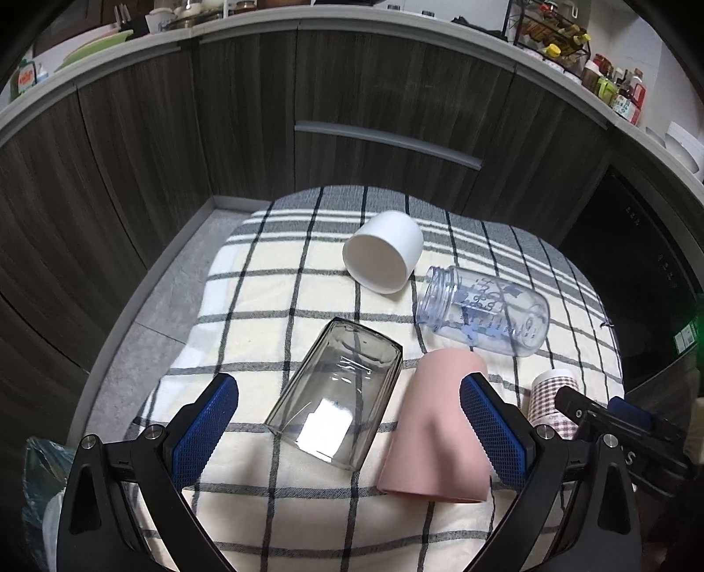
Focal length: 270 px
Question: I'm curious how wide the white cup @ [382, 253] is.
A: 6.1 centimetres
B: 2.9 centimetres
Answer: A

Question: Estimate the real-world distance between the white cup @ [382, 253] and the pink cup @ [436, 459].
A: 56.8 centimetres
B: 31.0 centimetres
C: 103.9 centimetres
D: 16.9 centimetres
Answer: D

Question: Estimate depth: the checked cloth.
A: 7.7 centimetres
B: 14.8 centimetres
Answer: B

